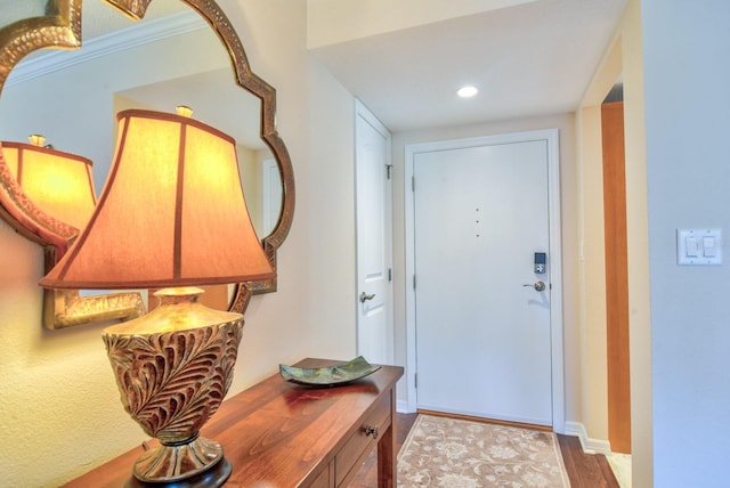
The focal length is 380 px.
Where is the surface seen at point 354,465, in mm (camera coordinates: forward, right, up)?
(1020, -29, -594)

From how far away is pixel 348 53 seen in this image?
5.74 feet

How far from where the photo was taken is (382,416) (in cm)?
124

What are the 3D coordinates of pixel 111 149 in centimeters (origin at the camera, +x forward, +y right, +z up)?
(80, -54, 20)

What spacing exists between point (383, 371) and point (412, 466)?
42.6 inches

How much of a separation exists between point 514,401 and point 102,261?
2.69m

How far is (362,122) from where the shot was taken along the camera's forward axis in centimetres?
238

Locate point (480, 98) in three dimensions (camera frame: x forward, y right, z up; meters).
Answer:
(2.25, 0.68, 0.86)

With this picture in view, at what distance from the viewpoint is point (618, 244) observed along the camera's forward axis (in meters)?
2.21

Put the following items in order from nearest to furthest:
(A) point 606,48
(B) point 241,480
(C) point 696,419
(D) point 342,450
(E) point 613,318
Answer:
1. (B) point 241,480
2. (D) point 342,450
3. (C) point 696,419
4. (A) point 606,48
5. (E) point 613,318

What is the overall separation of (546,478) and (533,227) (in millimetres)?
1464

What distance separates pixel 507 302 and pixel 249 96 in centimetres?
210

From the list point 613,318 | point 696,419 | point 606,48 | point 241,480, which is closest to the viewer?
point 241,480

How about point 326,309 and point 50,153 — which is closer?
point 50,153

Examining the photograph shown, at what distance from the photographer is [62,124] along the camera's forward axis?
0.78 meters

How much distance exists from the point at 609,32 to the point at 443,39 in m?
0.67

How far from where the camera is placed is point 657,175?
1.23 meters

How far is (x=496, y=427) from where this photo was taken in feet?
8.42

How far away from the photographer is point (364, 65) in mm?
1865

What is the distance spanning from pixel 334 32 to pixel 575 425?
2.69 meters

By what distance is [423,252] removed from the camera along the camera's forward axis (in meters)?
2.83

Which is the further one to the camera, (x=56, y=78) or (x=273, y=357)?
(x=273, y=357)

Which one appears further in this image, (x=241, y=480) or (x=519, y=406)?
(x=519, y=406)
